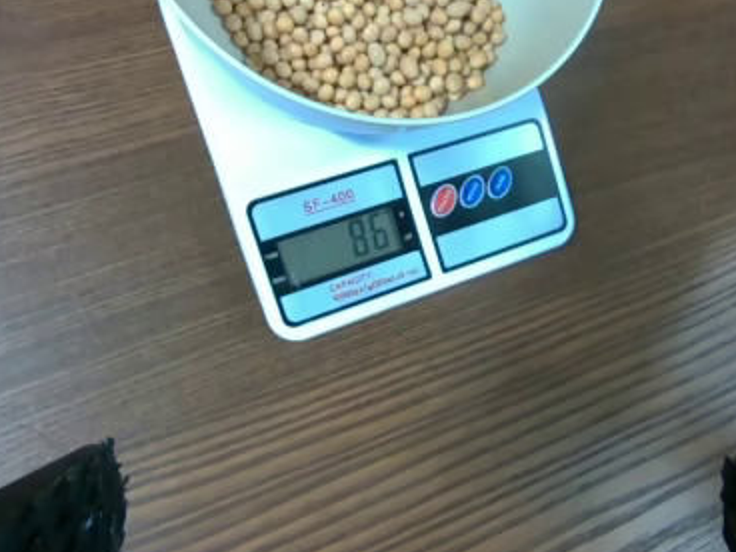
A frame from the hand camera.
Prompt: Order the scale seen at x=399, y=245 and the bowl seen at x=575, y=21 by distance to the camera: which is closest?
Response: bowl

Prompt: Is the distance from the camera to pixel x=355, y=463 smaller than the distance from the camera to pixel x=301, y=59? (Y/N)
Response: N

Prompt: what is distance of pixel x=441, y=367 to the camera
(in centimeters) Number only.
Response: 30.5

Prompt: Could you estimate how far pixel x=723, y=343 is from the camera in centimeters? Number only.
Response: 33.3

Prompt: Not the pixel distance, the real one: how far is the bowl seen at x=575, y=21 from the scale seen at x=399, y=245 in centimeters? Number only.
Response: 11.8

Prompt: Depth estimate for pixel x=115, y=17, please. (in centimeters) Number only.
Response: 29.0

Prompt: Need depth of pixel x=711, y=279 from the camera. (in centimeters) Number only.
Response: 33.4

